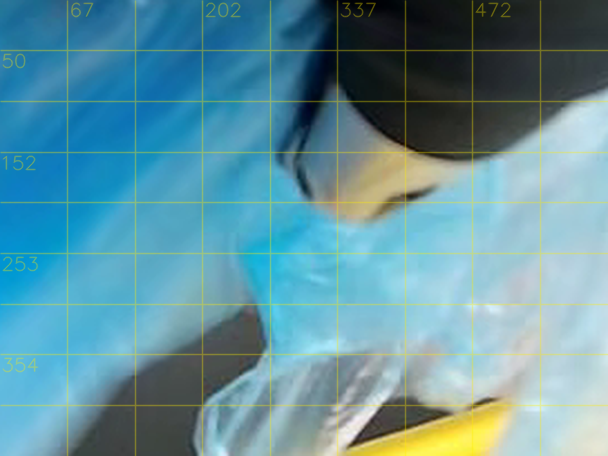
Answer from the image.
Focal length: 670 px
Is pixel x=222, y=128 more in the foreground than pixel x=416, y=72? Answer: No.
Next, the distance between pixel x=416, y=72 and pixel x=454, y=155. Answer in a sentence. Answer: Between pixel x=416, y=72 and pixel x=454, y=155, the distance is 2.2 centimetres.
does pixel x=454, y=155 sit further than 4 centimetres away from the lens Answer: Yes.
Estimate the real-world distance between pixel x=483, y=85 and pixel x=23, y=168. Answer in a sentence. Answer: A straight line from pixel x=483, y=85 to pixel x=23, y=168 would be 6.0 centimetres long.
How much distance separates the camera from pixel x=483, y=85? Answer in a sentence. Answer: The distance from the camera to pixel x=483, y=85 is 7.1 centimetres.
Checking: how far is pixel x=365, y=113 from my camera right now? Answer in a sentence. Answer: Measured from the camera, pixel x=365, y=113 is 8.1 centimetres away.
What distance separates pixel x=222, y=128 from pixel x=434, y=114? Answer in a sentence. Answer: The 3D distance between pixel x=222, y=128 and pixel x=434, y=114 comes to 2.9 centimetres.
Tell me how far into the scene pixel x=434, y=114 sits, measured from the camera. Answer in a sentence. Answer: From where the picture was taken, pixel x=434, y=114 is about 7.8 centimetres away.
